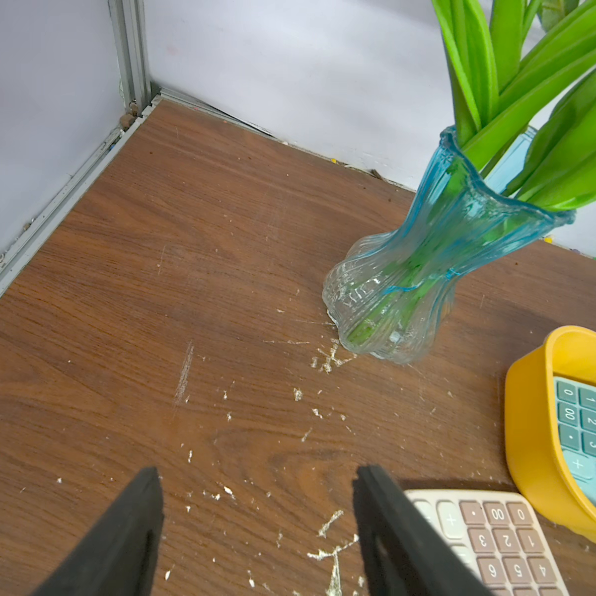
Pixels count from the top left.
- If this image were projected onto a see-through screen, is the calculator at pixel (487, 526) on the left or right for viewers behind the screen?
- Left.
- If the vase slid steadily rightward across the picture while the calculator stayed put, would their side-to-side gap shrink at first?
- Yes.
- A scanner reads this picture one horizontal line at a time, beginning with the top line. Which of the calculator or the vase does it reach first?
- The vase.
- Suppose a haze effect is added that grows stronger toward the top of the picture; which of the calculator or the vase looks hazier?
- The vase.
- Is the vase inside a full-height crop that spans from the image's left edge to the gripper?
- No.
